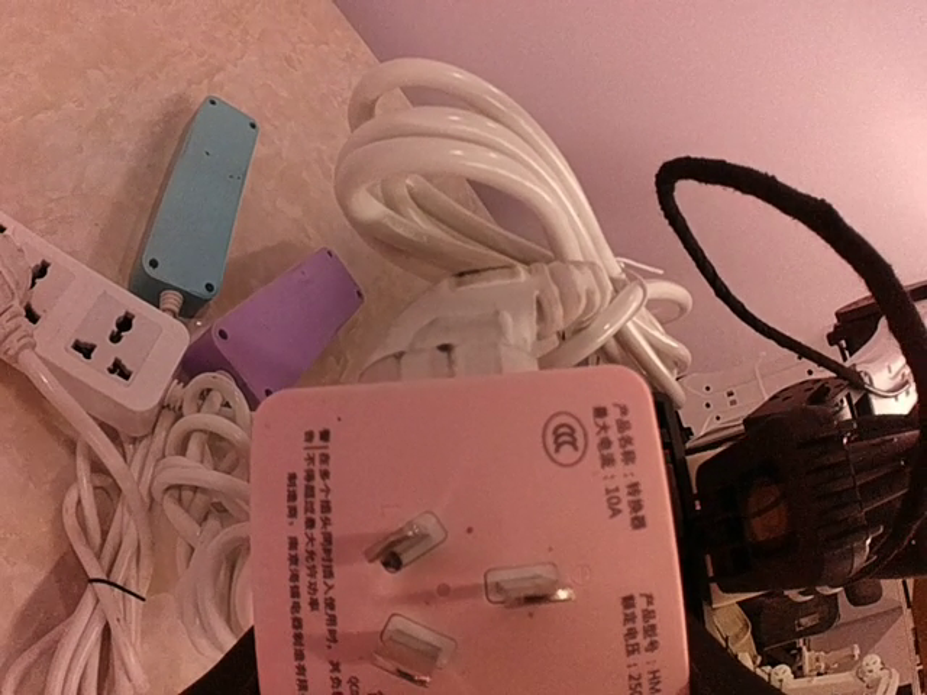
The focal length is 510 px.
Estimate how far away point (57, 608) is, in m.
0.160
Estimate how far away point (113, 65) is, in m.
0.270
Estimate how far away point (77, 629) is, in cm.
16.4
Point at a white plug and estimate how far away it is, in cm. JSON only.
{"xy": [110, 348], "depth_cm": 19.6}
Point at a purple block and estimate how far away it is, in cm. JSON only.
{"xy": [278, 332], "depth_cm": 27.2}
